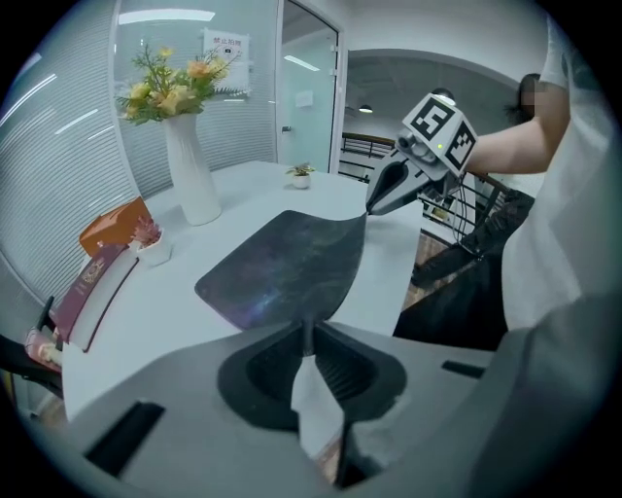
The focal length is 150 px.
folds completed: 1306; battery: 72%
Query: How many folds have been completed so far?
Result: 1306 folds
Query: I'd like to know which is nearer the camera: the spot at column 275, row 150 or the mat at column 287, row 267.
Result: The mat at column 287, row 267 is in front.
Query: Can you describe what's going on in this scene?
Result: Two grippers are holding a dark, thin sheet with a faint galaxy-like pattern above a white table. The table also has a tall vase of yellow and orange flowers, small potted plants, and a few other items, with glass partitions and blinds behind it. A person in a light top is at the right, with an arm reaching toward the far gripper.
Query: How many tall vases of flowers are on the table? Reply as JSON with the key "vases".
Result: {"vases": 1}
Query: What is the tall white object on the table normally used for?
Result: Holding flowers
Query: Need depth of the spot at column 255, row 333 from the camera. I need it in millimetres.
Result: Estimated at 81 millimeters.
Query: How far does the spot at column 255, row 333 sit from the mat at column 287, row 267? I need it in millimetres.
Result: I'd say 136 millimeters.
